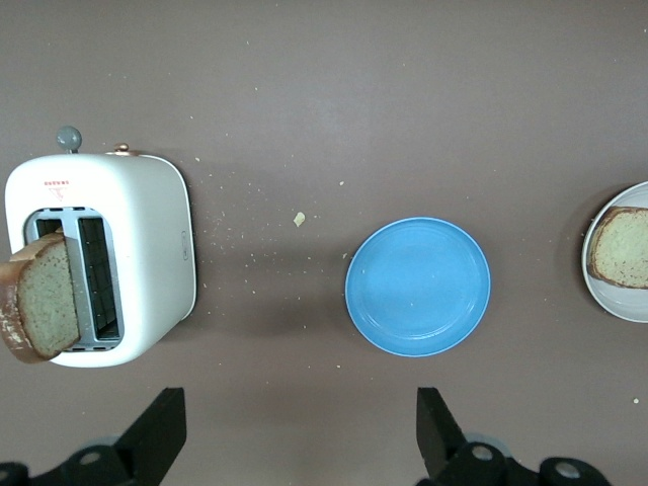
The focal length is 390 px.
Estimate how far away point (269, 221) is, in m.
0.543
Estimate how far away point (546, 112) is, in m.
0.515
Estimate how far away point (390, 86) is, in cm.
51.0
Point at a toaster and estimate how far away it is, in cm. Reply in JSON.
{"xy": [117, 203], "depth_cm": 38.0}
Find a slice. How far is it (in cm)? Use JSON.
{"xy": [38, 324], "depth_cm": 34.7}
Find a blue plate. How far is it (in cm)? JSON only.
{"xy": [417, 291], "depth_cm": 55.6}
